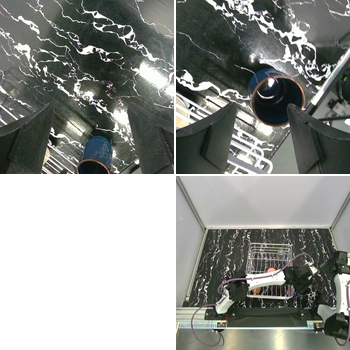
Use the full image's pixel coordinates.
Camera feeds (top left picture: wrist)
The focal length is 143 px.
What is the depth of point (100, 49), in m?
0.27
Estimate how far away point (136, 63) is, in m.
0.26
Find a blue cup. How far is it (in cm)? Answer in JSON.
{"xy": [96, 152], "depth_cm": 27.1}
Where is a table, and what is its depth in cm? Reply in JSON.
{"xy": [89, 105], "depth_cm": 30.9}
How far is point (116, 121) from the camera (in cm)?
30.6
